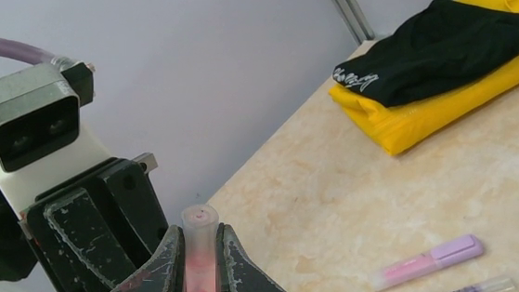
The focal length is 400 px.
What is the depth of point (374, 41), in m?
0.850
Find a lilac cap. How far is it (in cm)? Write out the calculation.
Location: (462, 248)
Opposite edges: (435, 260), (480, 241)
Span in pixels = √((480 - 435)² + (260 - 241)²) = 49 px
Physical span ≈ 4.7 cm
Distance = focal length · physical span / span in pixels = 400 · 4.7 / 49 = 38.4 cm
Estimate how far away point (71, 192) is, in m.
0.196
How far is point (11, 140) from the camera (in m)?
0.177
